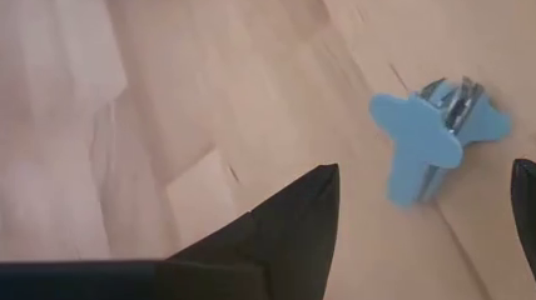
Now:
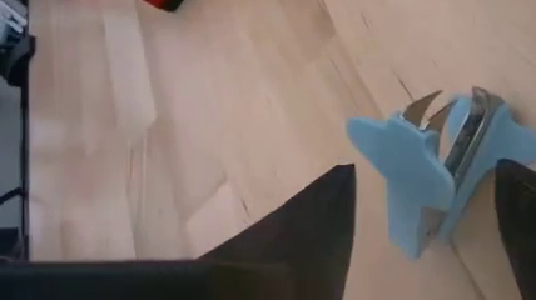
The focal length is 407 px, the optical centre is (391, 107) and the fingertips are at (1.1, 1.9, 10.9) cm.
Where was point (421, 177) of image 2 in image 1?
[432, 143]
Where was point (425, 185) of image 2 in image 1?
[435, 149]
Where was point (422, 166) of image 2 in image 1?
[436, 135]
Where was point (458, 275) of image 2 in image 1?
[440, 224]
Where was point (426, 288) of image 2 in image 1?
[413, 235]
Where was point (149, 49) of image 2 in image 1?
[116, 15]
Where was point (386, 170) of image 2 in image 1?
[398, 137]
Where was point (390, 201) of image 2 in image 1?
[395, 163]
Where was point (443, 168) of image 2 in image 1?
[454, 138]
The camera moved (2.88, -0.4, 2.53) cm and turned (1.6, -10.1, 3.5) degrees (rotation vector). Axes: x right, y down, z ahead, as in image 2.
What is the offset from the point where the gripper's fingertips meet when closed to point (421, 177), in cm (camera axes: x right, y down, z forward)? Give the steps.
Same point in image 1: (432, 143)
Lens distortion: small
With the camera's turn undone = (432, 143) rotated by (-1.6, 10.1, -3.5) degrees = (509, 151)
Disparity in x = 509 - 421 = 88 px
Pixels from centre = 509 - 391 = 118 px
Depth = (focal length × move right - pixels from centre × move ahead) / disparity = (407 × 2.88 - 118 × 2.53) / 88 = (1172.16 - 298.54) / 88 = 873.62 / 88 = 9.9 cm
Right of the camera = (x - centre x) × depth / focal length = (421 - 391) × 9.9 / 407 = 0.7 cm
Down from the camera = (y - centre y) × depth / focal length = (177 - 107) × 9.9 / 407 = 1.7 cm
From the fingertips = (right, down, depth) - fingertips = (0.7, 1.7, 9.9) - (1.1, 1.9, 10.9) = (-0.4, -0.2, -1.0) cm
Would the fingertips close on that exact spot? yes
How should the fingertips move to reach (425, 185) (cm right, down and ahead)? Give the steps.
Same point in image 1: (435, 149)
Lens distortion: small
With the camera's turn undone = (435, 149) rotated by (-1.6, 10.1, -3.5) degrees = (513, 157)
Disparity in x = 513 - 425 = 88 px
Pixels from centre = 513 - 391 = 122 px
Depth = (focal length × move right - pixels from centre × move ahead) / disparity = (407 × 2.88 - 122 × 2.53) / 88 = (1172.16 - 308.66) / 88 = 863.5 / 88 = 9.8 cm
Right of the camera = (x - centre x) × depth / focal length = (425 - 391) × 9.8 / 407 = 0.8 cm
Down from the camera = (y - centre y) × depth / focal length = (185 - 107) × 9.8 / 407 = 1.9 cm
From the fingertips = (right, down, depth) - fingertips = (0.8, 1.9, 9.8) - (1.1, 1.9, 10.9) = (-0.3, 0.0, -1.1) cm
Would the fingertips close on that exact spot? yes
